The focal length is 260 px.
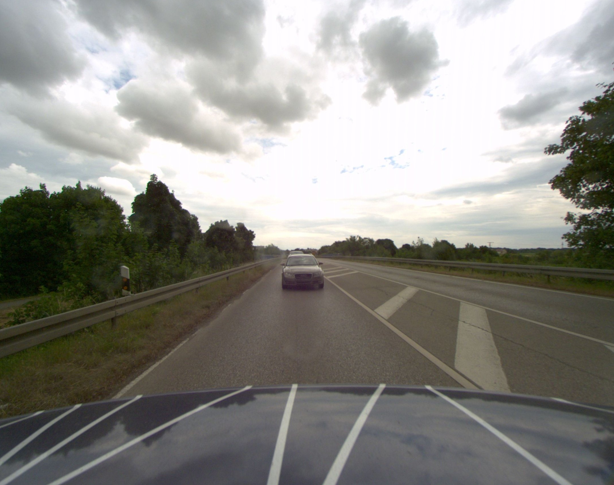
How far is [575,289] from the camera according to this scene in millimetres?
9089

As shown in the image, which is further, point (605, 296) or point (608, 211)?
point (608, 211)

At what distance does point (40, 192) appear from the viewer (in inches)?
809

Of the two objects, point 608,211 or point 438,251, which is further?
point 438,251

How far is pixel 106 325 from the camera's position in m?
4.10

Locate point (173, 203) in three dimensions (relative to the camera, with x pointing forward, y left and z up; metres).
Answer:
(18.83, 9.95, 2.82)

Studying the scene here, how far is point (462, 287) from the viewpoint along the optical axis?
10626mm

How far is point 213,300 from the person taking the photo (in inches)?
314

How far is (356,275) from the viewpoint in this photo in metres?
16.8

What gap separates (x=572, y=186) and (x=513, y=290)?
16.8 feet

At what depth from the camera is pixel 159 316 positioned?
5913mm

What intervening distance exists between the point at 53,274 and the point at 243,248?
27910 mm

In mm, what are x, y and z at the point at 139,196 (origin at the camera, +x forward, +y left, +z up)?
(18358, 12167, 3267)

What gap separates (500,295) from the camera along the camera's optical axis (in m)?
8.78

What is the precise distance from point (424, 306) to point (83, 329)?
7.78 metres

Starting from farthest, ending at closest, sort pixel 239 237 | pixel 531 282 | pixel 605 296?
1. pixel 239 237
2. pixel 531 282
3. pixel 605 296

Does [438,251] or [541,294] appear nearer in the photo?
[541,294]

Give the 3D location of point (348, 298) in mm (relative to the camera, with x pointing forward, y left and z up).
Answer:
(9014, -1403, -1949)

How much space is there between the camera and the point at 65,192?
20.5 metres

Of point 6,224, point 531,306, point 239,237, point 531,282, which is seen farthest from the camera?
point 239,237

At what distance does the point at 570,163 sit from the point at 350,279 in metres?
10.0

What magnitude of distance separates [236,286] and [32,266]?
64.7 ft

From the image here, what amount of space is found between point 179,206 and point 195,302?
46.7 ft
